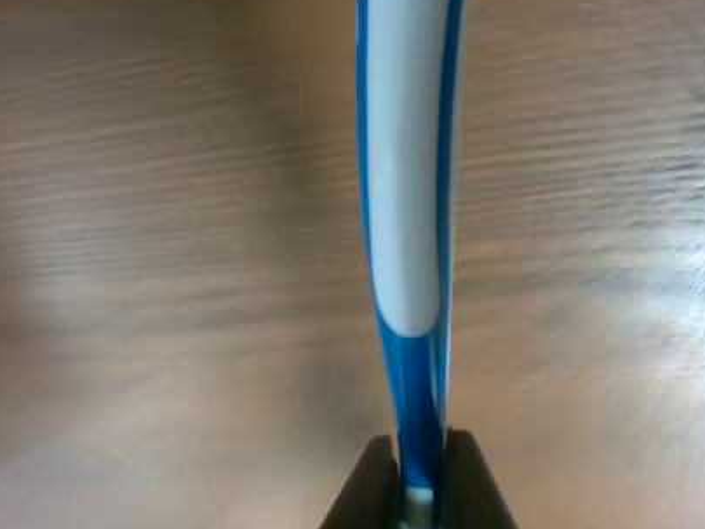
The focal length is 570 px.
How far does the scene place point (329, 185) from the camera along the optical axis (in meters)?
0.13

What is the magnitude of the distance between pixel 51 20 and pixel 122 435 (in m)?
0.14

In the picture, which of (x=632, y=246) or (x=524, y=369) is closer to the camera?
(x=632, y=246)

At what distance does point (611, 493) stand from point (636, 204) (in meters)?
0.10

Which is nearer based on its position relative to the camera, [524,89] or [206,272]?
[524,89]

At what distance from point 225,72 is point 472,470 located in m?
0.09

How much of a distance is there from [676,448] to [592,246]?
76mm

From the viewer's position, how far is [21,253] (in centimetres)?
16.3

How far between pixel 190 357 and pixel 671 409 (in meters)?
0.14

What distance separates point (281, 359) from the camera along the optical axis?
0.17m

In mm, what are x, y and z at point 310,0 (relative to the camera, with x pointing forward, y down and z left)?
(109, -51, 8)

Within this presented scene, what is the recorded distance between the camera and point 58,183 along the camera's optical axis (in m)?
0.15

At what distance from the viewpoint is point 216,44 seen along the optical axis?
118 millimetres

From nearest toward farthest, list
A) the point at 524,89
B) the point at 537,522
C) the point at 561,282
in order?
1. the point at 524,89
2. the point at 561,282
3. the point at 537,522

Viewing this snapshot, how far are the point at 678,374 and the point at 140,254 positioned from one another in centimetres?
14.5

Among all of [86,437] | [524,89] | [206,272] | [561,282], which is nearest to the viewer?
[524,89]

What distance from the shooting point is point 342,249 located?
0.14 meters

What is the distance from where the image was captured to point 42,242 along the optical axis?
0.16 metres

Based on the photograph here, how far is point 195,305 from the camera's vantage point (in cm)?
16.1

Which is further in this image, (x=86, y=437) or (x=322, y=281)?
(x=86, y=437)

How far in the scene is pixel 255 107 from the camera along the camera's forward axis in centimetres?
12.4

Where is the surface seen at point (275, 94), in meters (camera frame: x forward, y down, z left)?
(0.122, -0.036, 0.016)

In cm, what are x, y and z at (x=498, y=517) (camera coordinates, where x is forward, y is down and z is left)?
(6.5, 3.0, -1.7)
